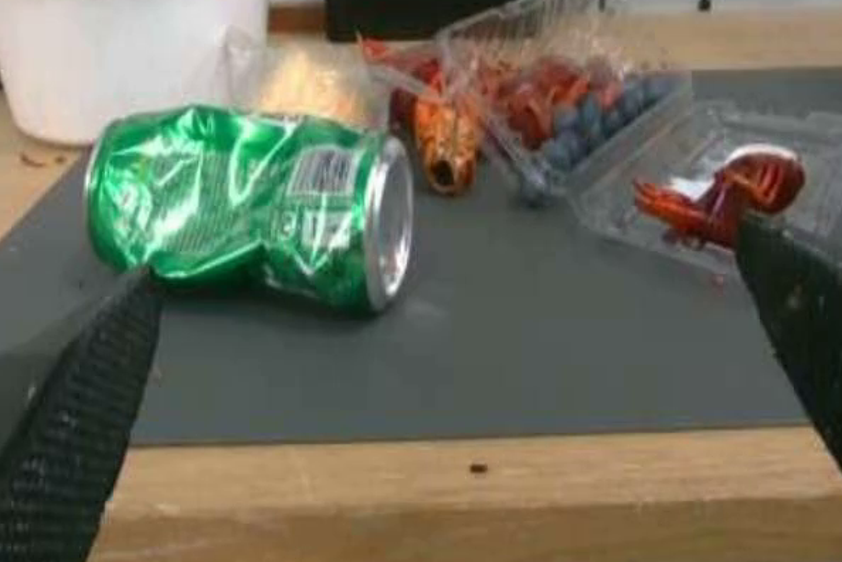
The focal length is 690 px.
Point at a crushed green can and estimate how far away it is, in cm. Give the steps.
Pixel: (251, 205)
Endpoints: (86, 175), (412, 227)
Size in pixels = sqrt((412 - 86)^2 + (227 - 175)^2) = 330 px
True size: about 14.5 cm
Depth = focal length * true size / size in pixels = 690 * 14.5 / 330 = 30.3 cm
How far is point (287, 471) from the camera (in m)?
0.223
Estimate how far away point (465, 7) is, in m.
0.715
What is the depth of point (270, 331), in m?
0.286
